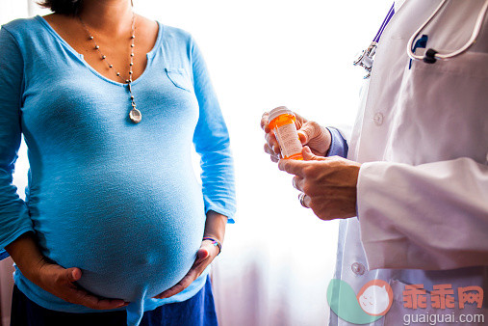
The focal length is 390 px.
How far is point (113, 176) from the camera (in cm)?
59.5
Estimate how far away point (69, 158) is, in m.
0.602
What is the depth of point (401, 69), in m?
0.581
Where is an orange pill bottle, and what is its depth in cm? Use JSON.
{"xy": [286, 132], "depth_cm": 59.2}
